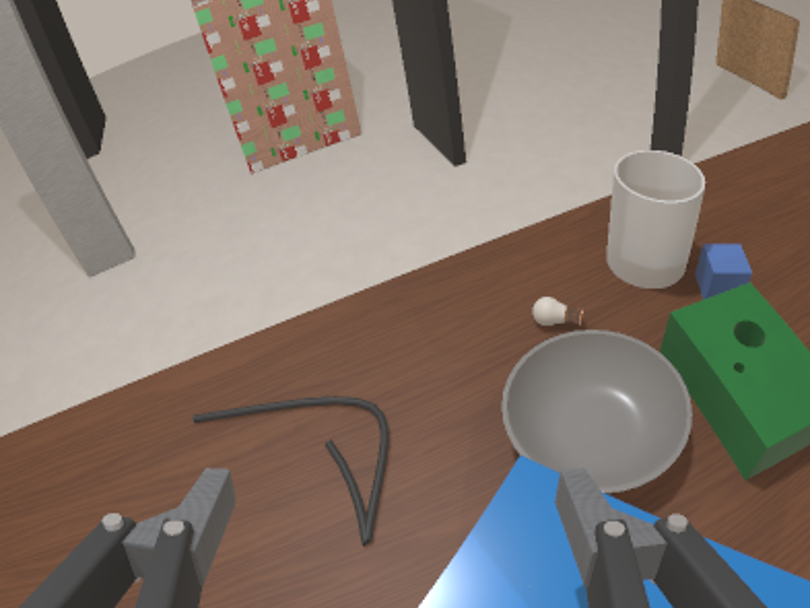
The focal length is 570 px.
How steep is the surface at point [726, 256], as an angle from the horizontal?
0 degrees

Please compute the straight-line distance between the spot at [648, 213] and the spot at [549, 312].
9.6 centimetres

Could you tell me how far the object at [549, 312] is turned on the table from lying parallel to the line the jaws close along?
20 degrees

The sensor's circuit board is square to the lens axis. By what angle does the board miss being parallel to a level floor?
45 degrees

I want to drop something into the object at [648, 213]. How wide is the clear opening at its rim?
6.2 centimetres

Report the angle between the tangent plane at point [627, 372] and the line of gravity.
43 degrees

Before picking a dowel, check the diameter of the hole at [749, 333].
2.3 centimetres

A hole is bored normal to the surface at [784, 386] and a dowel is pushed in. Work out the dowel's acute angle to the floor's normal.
0 degrees

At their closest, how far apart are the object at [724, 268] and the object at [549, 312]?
9.8 centimetres

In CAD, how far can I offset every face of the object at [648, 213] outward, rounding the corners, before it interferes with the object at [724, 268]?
0.8 centimetres

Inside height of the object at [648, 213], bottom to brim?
7.5 centimetres

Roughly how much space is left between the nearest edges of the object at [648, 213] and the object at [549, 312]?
5.4 centimetres

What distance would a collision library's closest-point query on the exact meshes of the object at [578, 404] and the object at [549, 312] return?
3.0 centimetres

